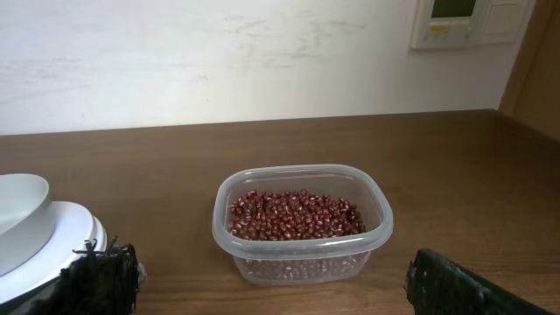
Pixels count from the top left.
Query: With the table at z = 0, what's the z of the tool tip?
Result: I'd estimate 0.168 m.
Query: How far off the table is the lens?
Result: The camera is at 0.246 m.
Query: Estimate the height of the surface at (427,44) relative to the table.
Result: Its height is 0.148 m.
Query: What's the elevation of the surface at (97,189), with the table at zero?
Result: Its height is 0.000 m.
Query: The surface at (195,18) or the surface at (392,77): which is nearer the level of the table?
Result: It's the surface at (392,77).
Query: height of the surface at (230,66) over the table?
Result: It's 0.118 m up.
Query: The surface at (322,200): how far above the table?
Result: Its height is 0.046 m.
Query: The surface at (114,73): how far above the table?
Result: It's 0.116 m up.
